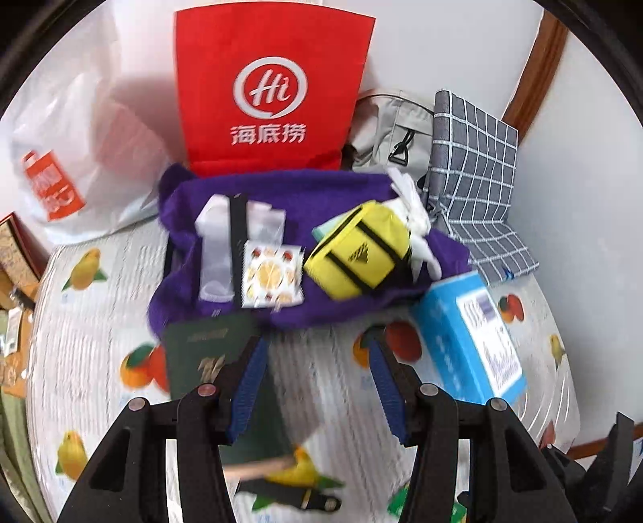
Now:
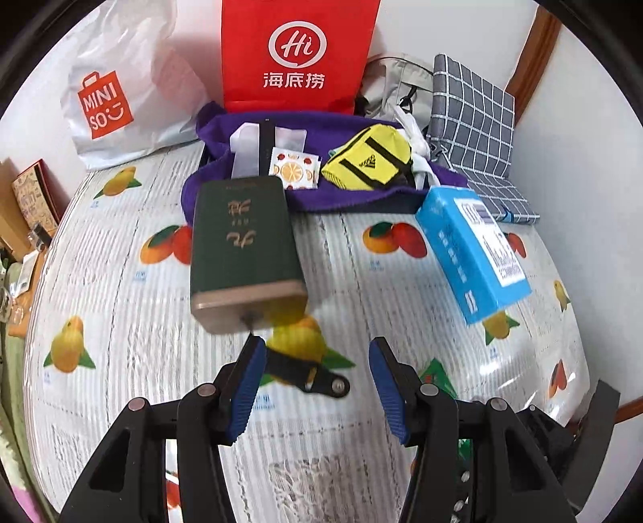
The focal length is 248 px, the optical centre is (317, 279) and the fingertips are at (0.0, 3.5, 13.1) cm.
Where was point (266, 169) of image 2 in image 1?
[239, 275]
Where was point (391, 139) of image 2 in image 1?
[386, 223]
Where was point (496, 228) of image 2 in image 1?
[498, 321]
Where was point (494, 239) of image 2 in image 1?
[495, 340]
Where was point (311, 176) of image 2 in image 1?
[292, 278]
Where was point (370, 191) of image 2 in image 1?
[361, 299]
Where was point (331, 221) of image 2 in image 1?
[318, 334]
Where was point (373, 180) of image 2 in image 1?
[365, 284]
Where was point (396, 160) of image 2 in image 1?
[392, 252]
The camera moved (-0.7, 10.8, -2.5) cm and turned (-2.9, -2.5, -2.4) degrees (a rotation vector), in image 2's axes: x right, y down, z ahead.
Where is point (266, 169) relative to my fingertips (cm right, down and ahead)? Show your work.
Match in image 1: (239, 275)
Lens distortion: too large to triangulate
Depth by eye ~ 27.2 cm
Right of the camera ~ -6.1 cm
Down from the camera ~ -13.1 cm
From the fingertips = (right, down, depth) - fingertips = (-6.1, -13.1, 27.2) - (0.0, 3.5, 13.1) = (-6.1, -16.6, 14.1) cm
Between the fingers? no
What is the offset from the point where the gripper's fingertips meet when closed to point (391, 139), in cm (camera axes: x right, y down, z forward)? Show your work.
Match in image 1: (386, 223)
Lens distortion: too large to triangulate
Depth by eye ~ 26.4 cm
Right of the camera ~ 9.2 cm
Down from the camera ~ -17.4 cm
From the fingertips = (right, down, depth) - fingertips = (9.2, -17.4, 26.4) - (0.0, 3.5, 13.1) = (9.2, -20.9, 13.3) cm
Between the fingers? no
